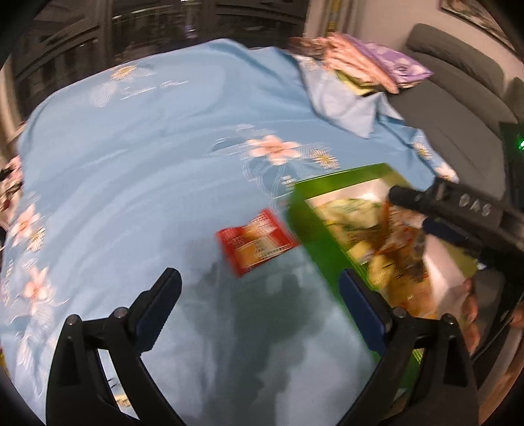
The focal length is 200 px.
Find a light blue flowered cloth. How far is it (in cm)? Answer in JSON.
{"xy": [147, 164], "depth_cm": 32.8}
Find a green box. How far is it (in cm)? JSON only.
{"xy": [311, 229], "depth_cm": 21.3}
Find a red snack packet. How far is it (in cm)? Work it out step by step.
Pixel: (257, 241)
Edges: (225, 255), (281, 226)
Span in pixels = √((281 - 225)² + (255 - 226)²) = 63 px
Real span ≈ 7.8 cm
Depth = focal length × real span / span in pixels = 200 × 7.8 / 63 = 24.8 cm
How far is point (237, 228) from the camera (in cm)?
23.9
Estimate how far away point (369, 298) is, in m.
0.077
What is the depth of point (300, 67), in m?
0.479
